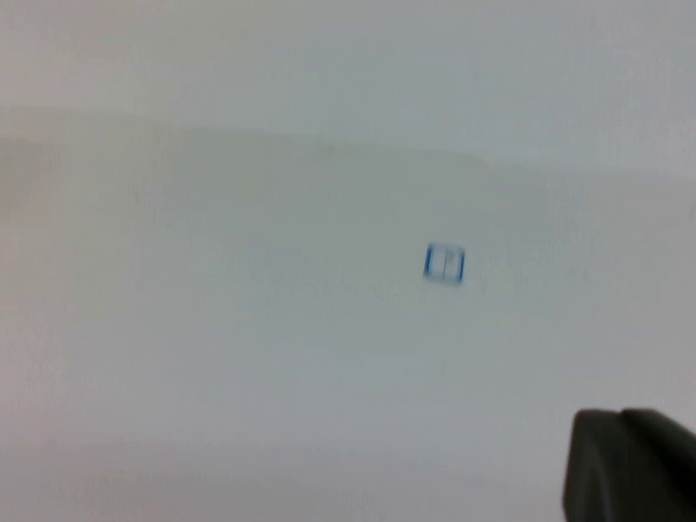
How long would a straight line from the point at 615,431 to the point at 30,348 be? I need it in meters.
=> Around 0.314 m
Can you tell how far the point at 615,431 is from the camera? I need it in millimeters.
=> Around 102 mm
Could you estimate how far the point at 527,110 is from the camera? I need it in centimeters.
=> Around 58.6 cm
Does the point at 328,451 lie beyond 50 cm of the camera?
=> No
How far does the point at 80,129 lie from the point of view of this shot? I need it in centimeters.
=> Around 51.4 cm
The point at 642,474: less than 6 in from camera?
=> Yes
